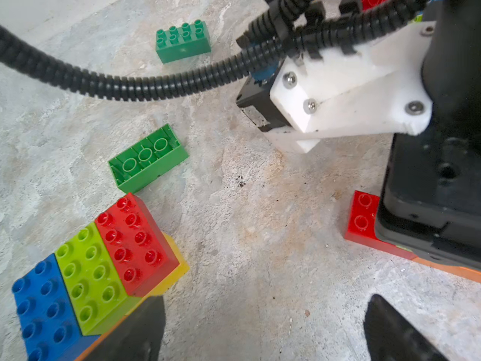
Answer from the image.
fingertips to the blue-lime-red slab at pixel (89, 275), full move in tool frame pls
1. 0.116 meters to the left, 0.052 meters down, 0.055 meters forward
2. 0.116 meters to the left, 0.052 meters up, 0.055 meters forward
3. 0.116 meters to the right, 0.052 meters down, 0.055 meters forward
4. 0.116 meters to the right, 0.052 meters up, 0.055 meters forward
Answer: 1
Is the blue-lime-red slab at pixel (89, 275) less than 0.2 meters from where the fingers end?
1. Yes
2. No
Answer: 1
